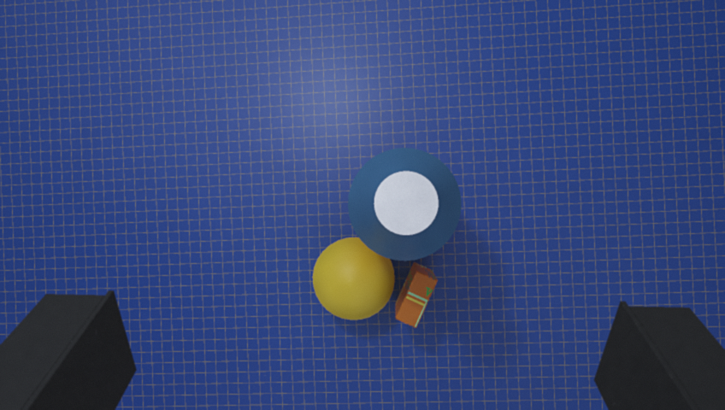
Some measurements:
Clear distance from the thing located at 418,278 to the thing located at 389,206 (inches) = 0.7
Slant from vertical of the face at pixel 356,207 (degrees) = 27
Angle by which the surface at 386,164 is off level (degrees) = 63
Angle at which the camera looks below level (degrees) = 86
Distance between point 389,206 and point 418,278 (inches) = 5.9
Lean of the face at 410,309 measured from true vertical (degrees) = 90
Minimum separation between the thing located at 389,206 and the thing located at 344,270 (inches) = 0.2
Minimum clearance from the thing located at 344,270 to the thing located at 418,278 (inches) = 0.3
